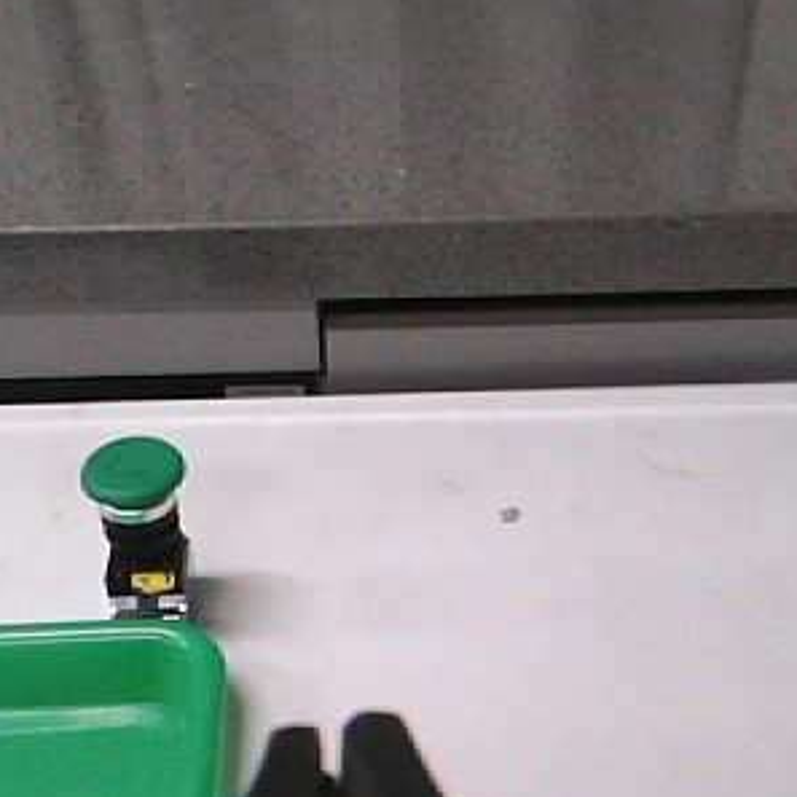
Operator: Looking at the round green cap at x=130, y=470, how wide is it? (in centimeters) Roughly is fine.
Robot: 4 cm
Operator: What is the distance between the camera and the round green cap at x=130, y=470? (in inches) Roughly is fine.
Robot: 19 in
